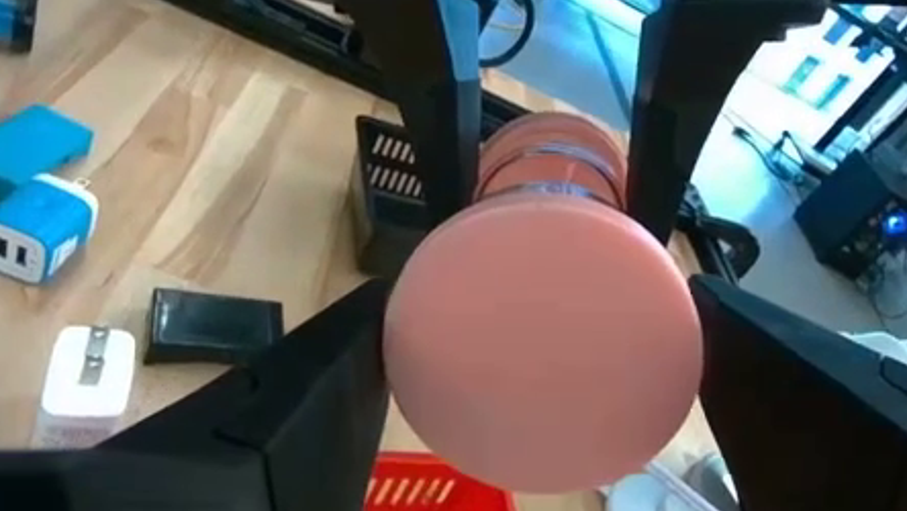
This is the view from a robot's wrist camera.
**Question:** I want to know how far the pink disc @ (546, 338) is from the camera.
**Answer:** Approx. 9.1 centimeters

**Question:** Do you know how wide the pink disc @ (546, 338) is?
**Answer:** Approx. 4.3 centimeters

